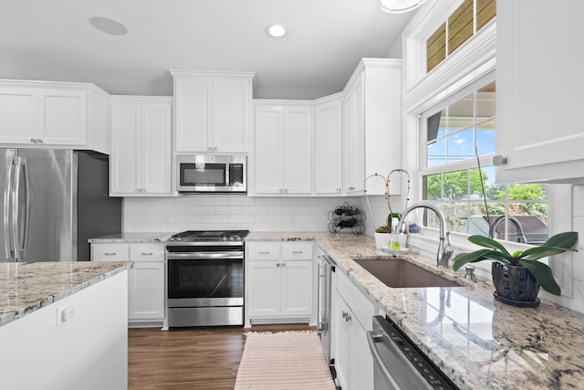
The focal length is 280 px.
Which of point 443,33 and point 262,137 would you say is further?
point 262,137

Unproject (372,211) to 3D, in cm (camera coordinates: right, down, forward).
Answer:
(88, 18, 307)

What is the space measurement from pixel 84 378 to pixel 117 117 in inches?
108

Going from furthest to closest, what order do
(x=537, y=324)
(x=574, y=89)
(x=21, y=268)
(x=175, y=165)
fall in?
(x=175, y=165), (x=21, y=268), (x=537, y=324), (x=574, y=89)

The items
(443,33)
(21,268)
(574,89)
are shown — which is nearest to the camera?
(574,89)

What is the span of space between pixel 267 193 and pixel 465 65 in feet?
7.30

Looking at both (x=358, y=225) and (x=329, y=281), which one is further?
(x=358, y=225)

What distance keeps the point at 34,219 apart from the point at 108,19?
1885 millimetres

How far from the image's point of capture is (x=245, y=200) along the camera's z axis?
3537 mm

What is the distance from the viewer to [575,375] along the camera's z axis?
1.97 feet

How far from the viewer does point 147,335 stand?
276 cm

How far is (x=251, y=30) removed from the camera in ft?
7.86

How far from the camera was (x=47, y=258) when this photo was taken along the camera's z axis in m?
2.59

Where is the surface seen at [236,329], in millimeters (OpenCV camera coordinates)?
(-566, 1375, 2871)

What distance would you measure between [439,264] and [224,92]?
2.68 meters

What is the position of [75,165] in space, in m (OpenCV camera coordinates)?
(-2.04, -0.28, 2.64)

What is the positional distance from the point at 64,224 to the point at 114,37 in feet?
5.76

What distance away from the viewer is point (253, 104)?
10.6 feet

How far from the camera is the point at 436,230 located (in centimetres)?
205

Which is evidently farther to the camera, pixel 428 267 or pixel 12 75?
pixel 12 75

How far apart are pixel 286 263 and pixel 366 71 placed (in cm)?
199

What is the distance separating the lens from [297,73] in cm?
320

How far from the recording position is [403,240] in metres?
2.13
